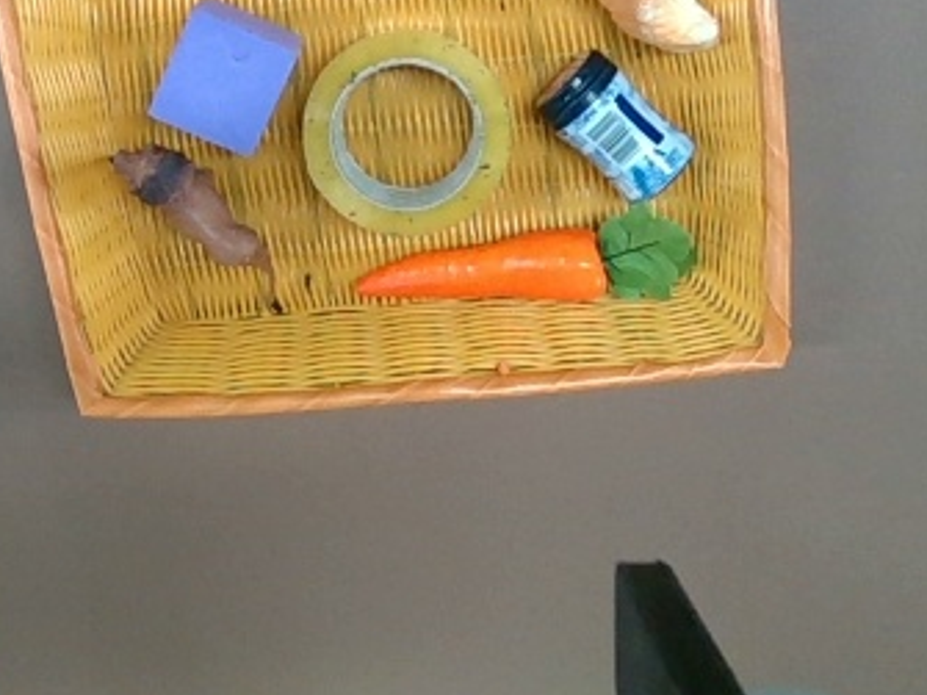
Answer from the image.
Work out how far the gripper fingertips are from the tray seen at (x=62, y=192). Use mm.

446

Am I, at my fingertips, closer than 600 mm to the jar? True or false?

True.

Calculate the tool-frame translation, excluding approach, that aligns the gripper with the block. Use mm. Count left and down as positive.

62, -75

